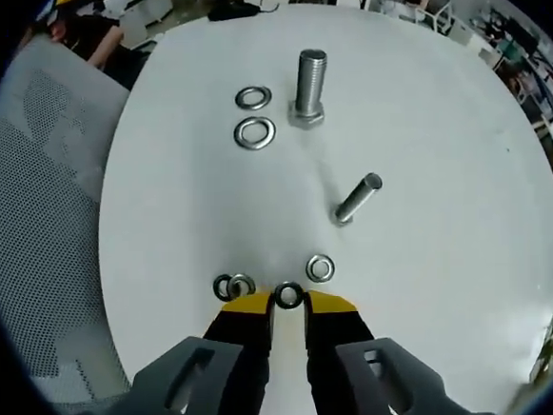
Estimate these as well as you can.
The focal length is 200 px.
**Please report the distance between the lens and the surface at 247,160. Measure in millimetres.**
156 mm

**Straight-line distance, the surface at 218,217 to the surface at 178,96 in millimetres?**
161 mm

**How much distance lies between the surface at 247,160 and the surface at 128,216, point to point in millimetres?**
122 mm

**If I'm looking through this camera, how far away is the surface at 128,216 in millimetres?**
146 mm

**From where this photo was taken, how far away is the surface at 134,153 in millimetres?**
167 mm

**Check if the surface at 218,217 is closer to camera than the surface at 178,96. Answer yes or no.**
yes

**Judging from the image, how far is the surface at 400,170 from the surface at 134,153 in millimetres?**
258 mm

